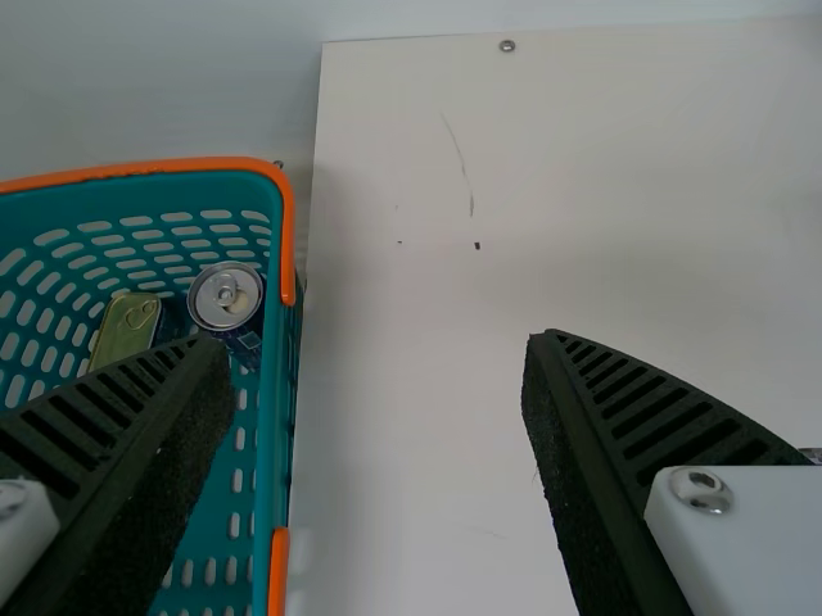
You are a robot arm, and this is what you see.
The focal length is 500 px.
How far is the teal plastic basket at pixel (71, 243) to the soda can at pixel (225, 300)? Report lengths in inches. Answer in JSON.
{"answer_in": 6.7}
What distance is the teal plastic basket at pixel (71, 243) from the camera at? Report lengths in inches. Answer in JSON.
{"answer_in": 16.2}
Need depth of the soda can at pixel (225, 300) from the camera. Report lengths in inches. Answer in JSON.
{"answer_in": 13.8}
